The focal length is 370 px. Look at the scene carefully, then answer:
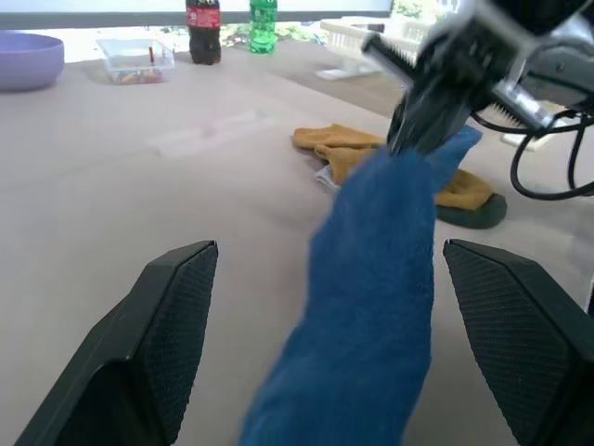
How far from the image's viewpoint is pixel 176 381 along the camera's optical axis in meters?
0.07

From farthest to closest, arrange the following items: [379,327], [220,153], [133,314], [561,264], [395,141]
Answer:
[220,153] → [561,264] → [395,141] → [379,327] → [133,314]

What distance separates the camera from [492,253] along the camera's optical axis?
0.09m

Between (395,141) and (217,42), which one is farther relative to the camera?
(217,42)

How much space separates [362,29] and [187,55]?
14.26 inches

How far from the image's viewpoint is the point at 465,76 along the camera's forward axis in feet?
0.62

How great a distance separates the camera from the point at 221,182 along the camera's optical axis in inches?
13.69

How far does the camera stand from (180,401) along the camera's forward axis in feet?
0.24

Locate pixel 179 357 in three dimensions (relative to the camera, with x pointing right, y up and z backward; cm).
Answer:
(-2.4, -2.6, -7.2)

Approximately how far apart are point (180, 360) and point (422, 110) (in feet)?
0.56

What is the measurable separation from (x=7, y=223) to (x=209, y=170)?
169mm

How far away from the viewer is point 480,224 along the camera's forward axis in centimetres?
31.5

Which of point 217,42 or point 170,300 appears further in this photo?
point 217,42

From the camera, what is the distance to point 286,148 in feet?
1.37

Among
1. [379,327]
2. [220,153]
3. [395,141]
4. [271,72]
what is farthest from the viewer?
[271,72]

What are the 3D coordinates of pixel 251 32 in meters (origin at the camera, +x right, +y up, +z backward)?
(-0.102, 0.412, -0.775)

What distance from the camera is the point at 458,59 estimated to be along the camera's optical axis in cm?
18.8

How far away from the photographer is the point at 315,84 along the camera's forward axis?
0.63 m

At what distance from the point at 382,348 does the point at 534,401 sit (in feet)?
0.22

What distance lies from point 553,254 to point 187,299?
0.32m

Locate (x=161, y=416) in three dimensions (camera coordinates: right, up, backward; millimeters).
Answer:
(-25, -34, -65)

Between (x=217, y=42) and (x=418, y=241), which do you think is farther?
(x=217, y=42)
